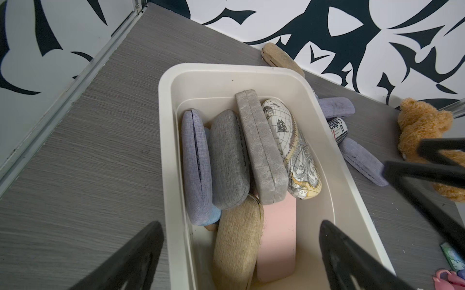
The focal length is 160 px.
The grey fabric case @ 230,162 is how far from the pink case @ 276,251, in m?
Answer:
0.156 m
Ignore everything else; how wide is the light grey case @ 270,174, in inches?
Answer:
1.4 in
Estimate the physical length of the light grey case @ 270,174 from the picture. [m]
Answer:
0.159 m
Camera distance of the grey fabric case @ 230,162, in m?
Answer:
0.221 m
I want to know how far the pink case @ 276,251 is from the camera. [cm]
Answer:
25.4 cm
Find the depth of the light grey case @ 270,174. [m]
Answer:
0.177 m
